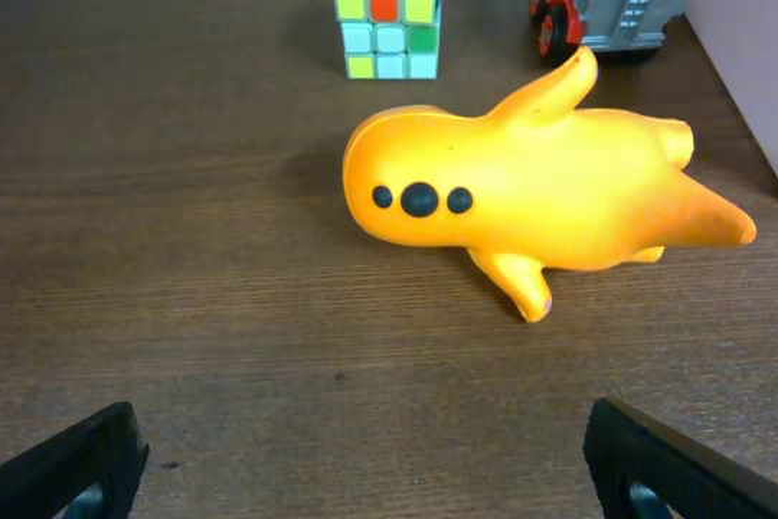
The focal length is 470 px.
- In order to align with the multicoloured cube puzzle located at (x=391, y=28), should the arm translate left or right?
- Right
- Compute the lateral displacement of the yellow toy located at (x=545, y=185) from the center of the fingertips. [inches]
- 2.6 inches right
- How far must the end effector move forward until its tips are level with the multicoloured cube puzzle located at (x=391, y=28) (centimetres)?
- About 23.1 centimetres
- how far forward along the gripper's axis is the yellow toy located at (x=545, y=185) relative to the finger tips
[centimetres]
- About 9.8 centimetres
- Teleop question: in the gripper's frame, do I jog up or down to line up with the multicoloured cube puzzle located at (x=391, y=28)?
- Up
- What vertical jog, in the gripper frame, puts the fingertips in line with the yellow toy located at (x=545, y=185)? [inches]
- 0.8 inches up
